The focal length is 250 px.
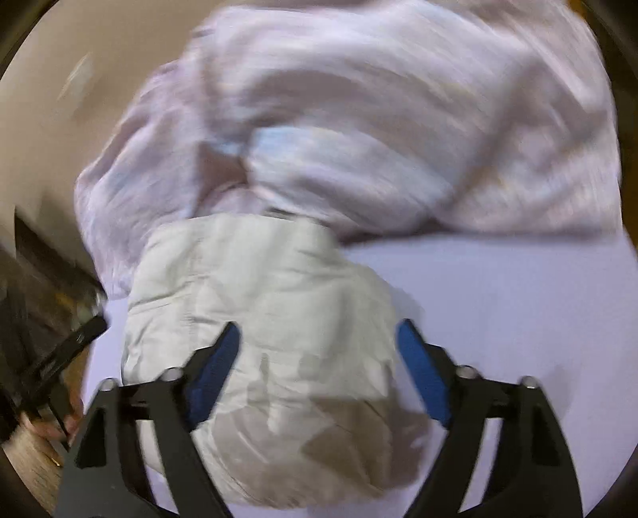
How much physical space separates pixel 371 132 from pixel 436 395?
279mm

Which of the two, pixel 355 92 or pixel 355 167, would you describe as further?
pixel 355 167

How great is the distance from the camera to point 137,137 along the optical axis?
1.043ft

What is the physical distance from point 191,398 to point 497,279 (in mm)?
337

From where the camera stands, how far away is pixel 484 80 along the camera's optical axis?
161 millimetres

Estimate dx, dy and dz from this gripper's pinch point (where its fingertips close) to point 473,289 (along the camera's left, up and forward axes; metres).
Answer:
(-0.185, -0.002, 0.121)

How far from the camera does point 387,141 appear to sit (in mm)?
261

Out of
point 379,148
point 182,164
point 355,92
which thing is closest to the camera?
point 355,92

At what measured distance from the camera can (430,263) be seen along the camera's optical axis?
27.7cm

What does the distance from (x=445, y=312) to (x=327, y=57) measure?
12.43 inches

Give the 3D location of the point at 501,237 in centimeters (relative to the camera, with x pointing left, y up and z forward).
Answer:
(-27.0, 3.1, 28.5)

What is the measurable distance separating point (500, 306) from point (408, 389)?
15.6 centimetres

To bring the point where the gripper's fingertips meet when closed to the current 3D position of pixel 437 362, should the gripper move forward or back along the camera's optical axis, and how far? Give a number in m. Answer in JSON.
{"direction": "back", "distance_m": 0.052}

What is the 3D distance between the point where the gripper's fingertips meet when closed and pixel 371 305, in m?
0.097

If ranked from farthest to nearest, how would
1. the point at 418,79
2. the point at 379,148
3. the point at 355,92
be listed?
the point at 379,148, the point at 355,92, the point at 418,79

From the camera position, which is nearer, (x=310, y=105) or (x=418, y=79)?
(x=418, y=79)

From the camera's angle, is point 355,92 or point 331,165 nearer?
point 355,92

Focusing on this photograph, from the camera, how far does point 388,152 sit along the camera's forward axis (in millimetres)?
269

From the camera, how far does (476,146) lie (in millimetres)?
215

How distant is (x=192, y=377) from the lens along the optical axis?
0.067 meters

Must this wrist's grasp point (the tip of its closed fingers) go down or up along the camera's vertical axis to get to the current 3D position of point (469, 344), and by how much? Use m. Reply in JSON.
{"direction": "down", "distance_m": 0.056}

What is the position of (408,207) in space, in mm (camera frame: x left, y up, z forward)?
(-118, 66, 299)

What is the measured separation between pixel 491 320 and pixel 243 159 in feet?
1.314

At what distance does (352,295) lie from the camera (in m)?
0.211

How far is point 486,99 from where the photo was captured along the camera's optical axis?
171mm

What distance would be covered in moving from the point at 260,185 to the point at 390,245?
215mm

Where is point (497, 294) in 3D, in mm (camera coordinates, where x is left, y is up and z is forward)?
(-226, -46, 246)
